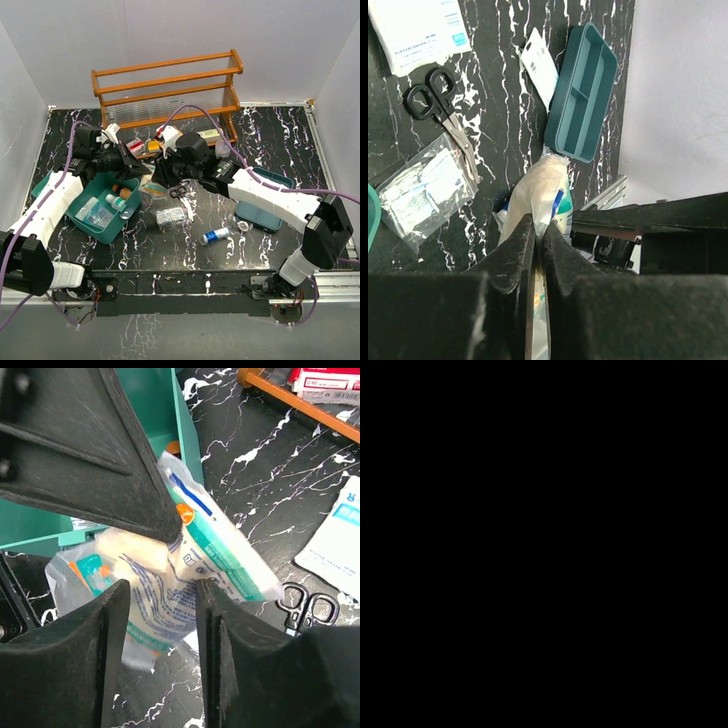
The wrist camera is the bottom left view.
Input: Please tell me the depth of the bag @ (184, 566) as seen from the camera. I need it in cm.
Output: 13.9 cm
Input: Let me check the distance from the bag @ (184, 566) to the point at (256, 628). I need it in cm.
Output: 6.1 cm
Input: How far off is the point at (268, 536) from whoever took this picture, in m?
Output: 0.331 m
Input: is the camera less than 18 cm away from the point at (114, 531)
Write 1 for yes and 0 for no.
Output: 1
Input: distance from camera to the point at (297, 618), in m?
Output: 0.308 m
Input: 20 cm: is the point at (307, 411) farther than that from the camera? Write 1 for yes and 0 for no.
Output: 1
